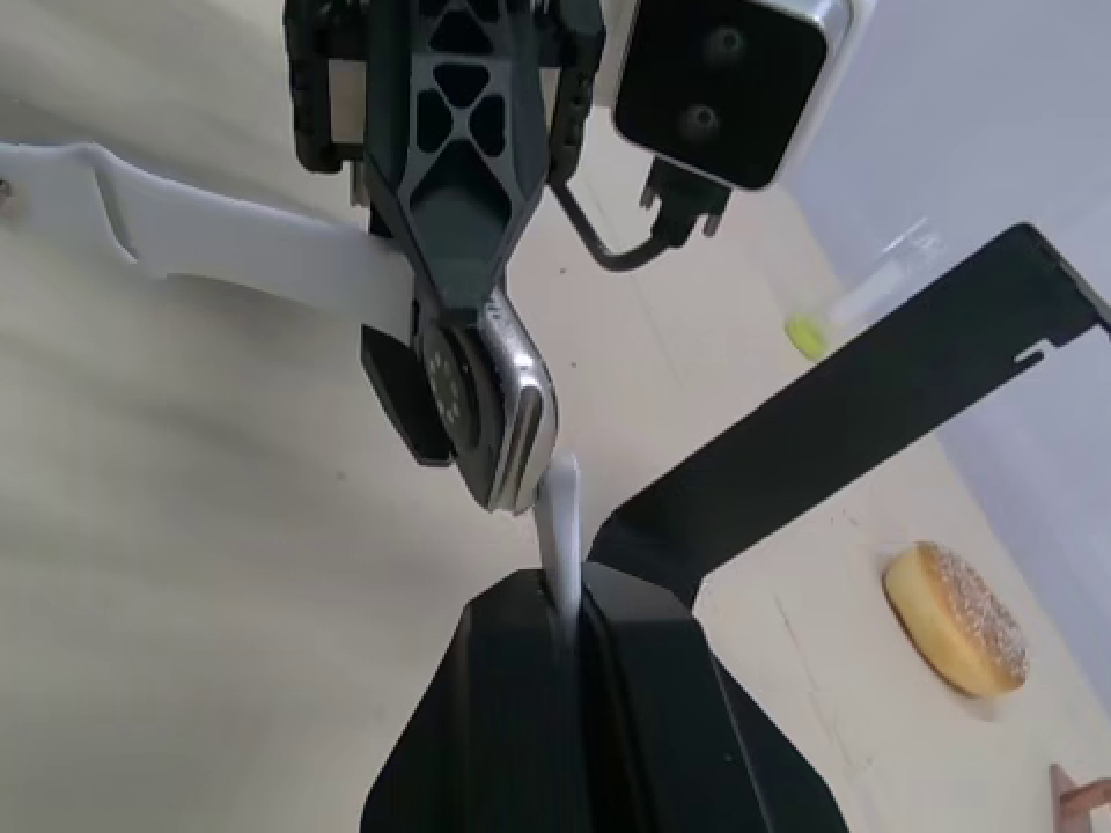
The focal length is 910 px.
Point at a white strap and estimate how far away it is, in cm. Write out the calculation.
Location: (75, 195)
Edge pixels: (170, 274), (197, 188)
Apparent span = sqrt((197 - 170)^2 + (274 - 188)^2) = 90 px
Real span ≈ 1.5 cm
Depth = focal length * real span / apparent span = 910 * 1.5 / 90 = 15.2 cm
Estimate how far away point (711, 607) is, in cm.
36.9
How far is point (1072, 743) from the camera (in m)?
0.558
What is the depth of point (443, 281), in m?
0.126
